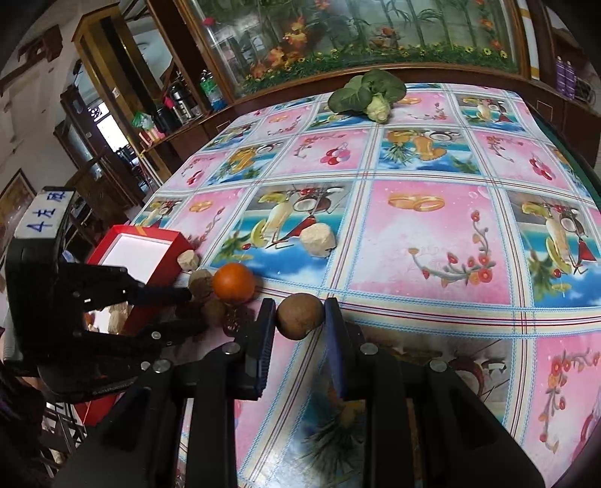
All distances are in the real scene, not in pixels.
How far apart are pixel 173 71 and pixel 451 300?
7.539ft

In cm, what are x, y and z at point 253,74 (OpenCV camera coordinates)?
(-27.6, -107.3, 112.4)

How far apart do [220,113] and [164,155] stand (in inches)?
36.52

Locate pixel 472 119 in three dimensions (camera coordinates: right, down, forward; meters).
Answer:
(0.288, -0.211, 0.255)

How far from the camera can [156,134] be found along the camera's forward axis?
4.921ft

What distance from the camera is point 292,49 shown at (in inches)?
36.10

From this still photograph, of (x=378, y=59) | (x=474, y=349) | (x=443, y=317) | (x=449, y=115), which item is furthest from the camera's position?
(x=378, y=59)

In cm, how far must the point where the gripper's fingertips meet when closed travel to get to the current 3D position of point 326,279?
4.8

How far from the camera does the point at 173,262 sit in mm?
228

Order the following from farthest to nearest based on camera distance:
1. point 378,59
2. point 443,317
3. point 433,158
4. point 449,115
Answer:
point 378,59, point 449,115, point 433,158, point 443,317

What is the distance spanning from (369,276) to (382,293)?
17mm

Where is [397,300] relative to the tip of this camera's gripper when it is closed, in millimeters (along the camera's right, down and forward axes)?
(65, -1, 12)

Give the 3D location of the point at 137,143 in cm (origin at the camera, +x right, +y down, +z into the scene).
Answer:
(-150.1, -97.8, 162.0)

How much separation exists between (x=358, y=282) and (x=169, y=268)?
19.3cm

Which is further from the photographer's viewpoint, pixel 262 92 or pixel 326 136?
pixel 262 92

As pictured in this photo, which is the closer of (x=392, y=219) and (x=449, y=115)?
(x=392, y=219)

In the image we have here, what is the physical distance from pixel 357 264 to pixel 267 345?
0.336ft

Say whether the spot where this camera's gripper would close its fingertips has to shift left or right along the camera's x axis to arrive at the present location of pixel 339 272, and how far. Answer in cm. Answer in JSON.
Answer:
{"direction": "right", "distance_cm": 3.0}

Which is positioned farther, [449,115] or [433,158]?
[449,115]

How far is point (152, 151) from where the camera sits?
1710 mm

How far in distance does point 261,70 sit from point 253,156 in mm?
1158

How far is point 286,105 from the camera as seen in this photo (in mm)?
509

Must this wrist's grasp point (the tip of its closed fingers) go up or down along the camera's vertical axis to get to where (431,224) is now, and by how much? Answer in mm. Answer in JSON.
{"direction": "up", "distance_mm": 55}

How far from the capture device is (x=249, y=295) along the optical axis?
170 mm

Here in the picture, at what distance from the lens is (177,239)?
9.05 inches

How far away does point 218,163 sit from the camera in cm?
42.4

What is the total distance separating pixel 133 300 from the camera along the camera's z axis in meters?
0.15
